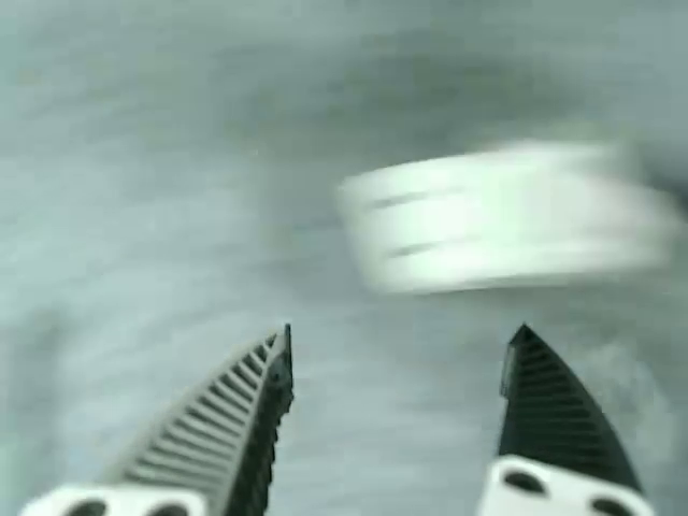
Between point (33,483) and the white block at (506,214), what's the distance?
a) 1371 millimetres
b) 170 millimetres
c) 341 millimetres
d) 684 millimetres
b

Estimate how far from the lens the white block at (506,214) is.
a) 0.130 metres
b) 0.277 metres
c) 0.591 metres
a

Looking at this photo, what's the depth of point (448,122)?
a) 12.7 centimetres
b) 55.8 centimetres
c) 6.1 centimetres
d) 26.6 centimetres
a

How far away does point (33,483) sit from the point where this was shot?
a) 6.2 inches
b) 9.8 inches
a

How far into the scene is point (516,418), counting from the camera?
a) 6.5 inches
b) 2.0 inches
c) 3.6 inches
c

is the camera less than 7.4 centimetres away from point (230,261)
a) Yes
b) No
b

